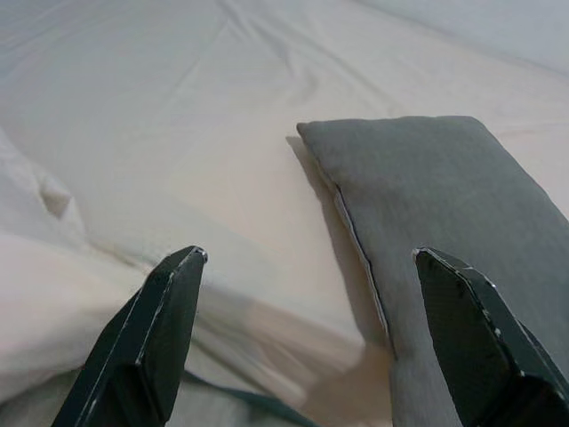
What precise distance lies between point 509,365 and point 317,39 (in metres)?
0.80

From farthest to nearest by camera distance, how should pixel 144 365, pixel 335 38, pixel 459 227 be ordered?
1. pixel 335 38
2. pixel 459 227
3. pixel 144 365

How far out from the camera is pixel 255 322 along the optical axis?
41.2cm

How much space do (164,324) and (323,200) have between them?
16.70 inches

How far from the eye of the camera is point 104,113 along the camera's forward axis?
51.8cm

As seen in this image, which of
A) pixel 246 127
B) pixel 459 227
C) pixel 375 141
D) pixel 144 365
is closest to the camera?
pixel 144 365

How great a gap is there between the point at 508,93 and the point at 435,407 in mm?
746

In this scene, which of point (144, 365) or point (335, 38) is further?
point (335, 38)

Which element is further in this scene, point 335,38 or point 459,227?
point 335,38

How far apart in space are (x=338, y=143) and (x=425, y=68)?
1.488 ft

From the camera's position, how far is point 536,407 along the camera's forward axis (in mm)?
64

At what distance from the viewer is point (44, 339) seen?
0.740 ft

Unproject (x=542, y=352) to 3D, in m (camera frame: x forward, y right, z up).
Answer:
(0.068, 0.048, -0.027)

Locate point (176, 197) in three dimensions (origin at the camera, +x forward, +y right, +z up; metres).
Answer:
(0.459, -0.141, 0.020)

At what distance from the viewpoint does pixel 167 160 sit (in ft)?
1.60

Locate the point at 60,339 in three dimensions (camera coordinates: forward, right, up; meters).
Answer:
(0.230, -0.145, -0.081)

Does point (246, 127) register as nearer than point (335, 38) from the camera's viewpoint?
Yes

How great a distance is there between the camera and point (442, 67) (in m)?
0.81

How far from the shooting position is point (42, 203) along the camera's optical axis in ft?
1.25

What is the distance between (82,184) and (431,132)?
1.463 feet

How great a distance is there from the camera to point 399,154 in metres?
0.44

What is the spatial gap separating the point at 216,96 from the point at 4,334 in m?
0.45

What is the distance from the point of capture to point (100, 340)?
0.232 feet
